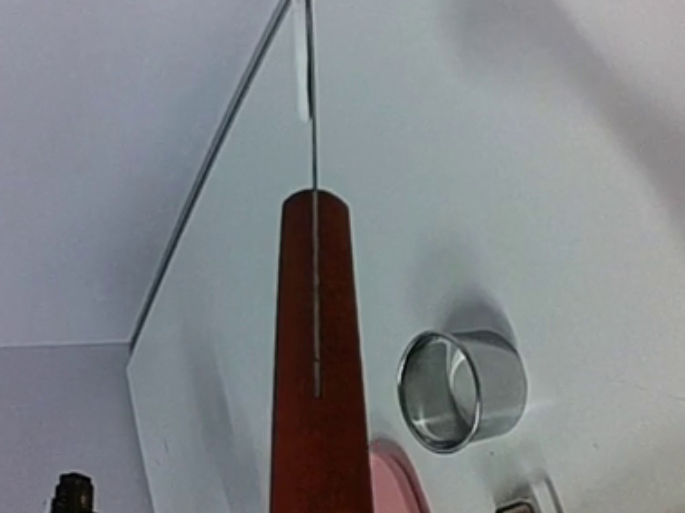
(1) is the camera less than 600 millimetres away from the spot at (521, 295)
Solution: Yes.
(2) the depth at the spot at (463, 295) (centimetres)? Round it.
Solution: Relative to the camera, the spot at (463, 295) sits at a depth of 33 centimetres.
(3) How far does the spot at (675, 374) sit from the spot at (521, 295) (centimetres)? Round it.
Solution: Measured in 3D, the distance from the spot at (521, 295) to the spot at (675, 374) is 9 centimetres.
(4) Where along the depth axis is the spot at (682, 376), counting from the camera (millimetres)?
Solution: The camera sees the spot at (682, 376) at a depth of 218 millimetres.
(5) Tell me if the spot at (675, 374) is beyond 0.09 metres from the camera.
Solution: Yes.
